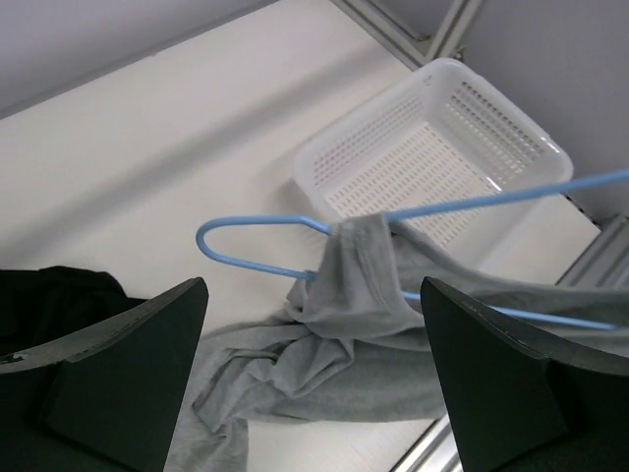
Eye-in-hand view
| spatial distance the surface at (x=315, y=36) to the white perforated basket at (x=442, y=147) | 31.4 cm. |
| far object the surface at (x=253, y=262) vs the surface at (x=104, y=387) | The surface at (x=253, y=262). |
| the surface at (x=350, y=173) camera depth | 59.9 cm. |
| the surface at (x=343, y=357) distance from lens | 44.0 cm. |
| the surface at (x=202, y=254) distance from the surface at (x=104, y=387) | 45.7 cm. |
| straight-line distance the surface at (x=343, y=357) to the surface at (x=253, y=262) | 16.8 cm. |
